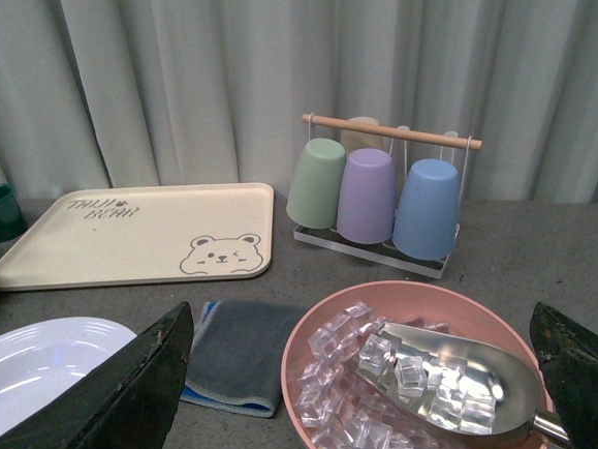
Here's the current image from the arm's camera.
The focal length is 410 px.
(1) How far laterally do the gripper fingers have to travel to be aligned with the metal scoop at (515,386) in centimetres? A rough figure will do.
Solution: 13 centimetres to the right.
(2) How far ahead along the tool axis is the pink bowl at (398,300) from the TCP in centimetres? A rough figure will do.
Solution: 23 centimetres.
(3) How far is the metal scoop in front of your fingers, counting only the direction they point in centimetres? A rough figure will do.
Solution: 12 centimetres.
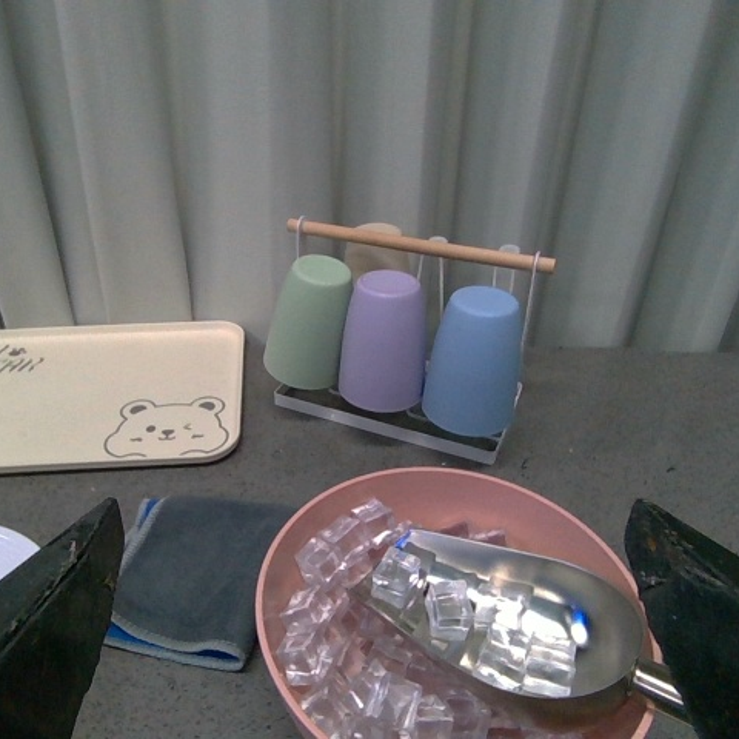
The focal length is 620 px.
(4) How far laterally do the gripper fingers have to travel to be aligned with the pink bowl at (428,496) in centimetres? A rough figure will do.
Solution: 7 centimetres to the right.
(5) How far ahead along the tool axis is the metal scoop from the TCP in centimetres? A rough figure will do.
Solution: 17 centimetres.
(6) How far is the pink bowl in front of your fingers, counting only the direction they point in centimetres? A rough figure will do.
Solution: 23 centimetres.
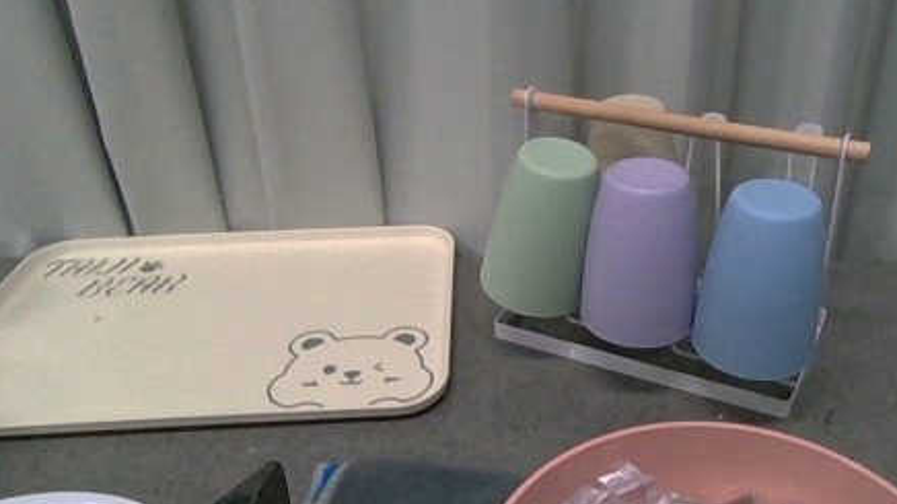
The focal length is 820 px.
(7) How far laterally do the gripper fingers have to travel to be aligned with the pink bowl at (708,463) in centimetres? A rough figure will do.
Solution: 7 centimetres to the right.
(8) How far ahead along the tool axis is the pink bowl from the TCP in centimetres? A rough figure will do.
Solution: 23 centimetres.
